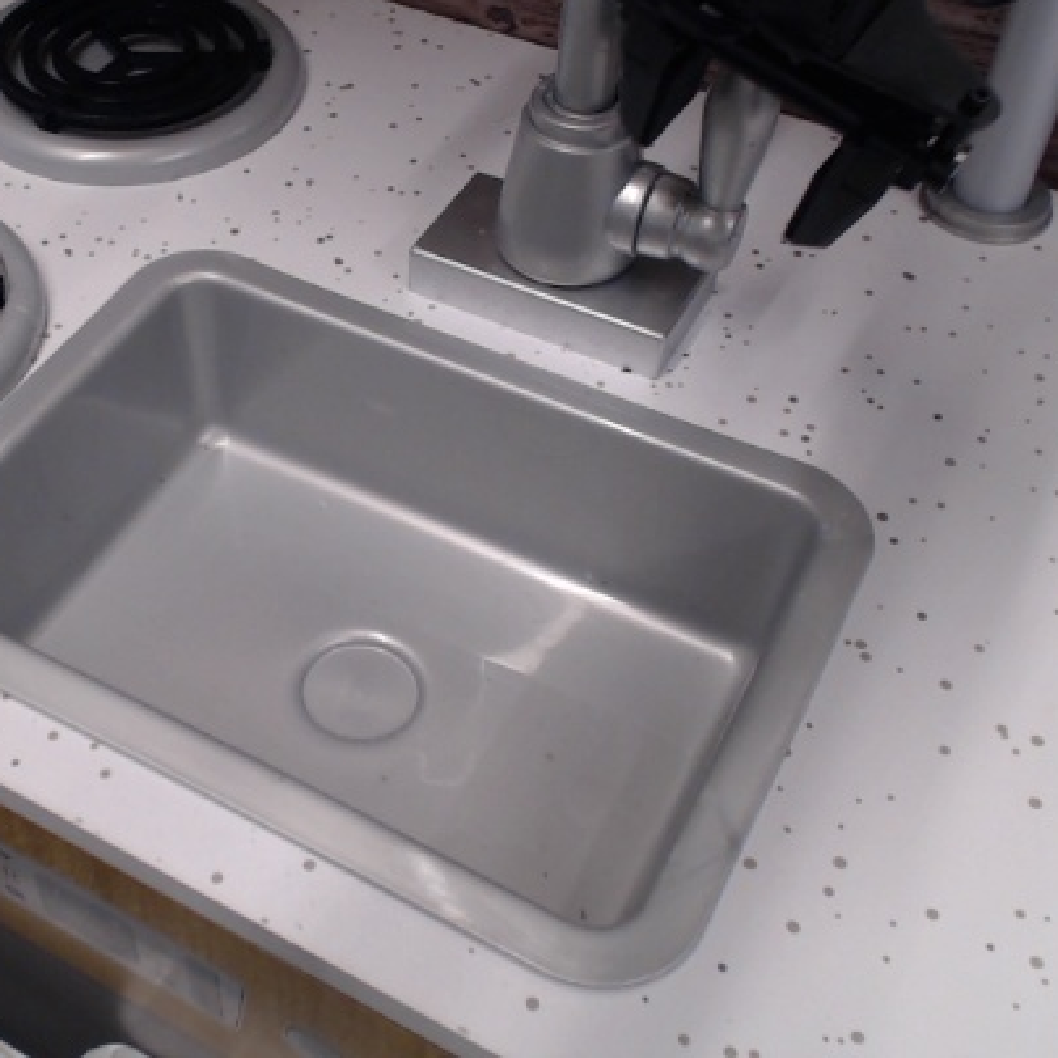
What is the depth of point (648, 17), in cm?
41.4
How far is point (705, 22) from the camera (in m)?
0.416
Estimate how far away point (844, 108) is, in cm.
40.6
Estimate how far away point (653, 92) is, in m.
0.433
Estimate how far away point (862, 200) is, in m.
0.410
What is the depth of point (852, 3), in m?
0.373
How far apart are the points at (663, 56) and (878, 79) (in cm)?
5.8
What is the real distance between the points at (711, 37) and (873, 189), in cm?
5.8
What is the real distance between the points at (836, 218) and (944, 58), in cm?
5.0
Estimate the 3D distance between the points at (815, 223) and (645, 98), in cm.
5.7
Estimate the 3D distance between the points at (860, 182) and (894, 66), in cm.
3.1
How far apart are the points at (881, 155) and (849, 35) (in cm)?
3.3
